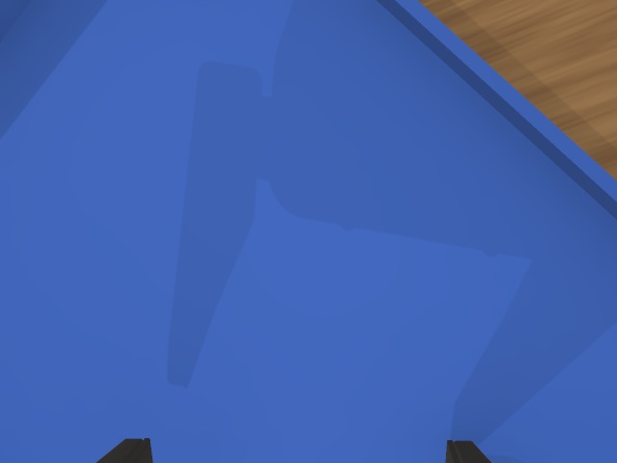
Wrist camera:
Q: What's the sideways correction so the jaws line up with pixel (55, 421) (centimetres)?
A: left 7.3
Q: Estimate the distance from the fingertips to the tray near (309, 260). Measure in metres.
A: 0.049
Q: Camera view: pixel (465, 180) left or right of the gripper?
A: right
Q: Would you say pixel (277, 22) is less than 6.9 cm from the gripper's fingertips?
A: no
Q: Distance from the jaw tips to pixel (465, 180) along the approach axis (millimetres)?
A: 20
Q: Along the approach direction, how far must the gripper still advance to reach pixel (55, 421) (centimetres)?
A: 1.8
